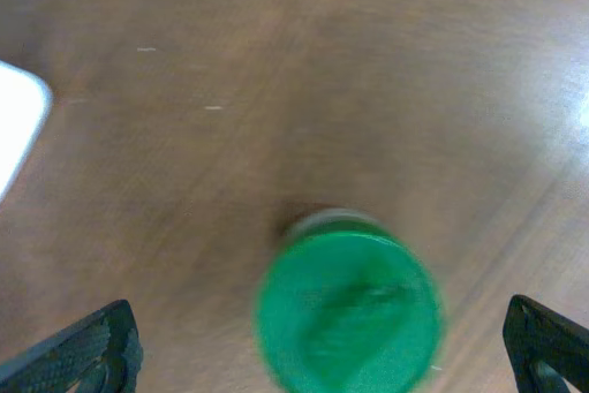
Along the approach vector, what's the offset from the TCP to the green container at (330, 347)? about 26 millimeters
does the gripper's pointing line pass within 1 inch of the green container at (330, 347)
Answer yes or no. no
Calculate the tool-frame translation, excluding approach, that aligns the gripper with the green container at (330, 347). right 4 millimeters and down 40 millimeters
